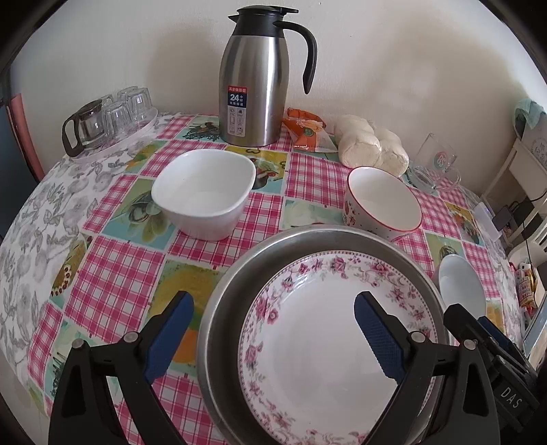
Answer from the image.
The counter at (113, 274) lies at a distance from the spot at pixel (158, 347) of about 19.3 cm.
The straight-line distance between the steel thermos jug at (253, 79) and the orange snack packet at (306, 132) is 13.6 cm.
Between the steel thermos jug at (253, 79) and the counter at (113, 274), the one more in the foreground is the counter.
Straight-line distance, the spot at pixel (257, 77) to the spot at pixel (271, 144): 14.0 cm.
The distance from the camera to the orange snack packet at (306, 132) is 34.6 cm.
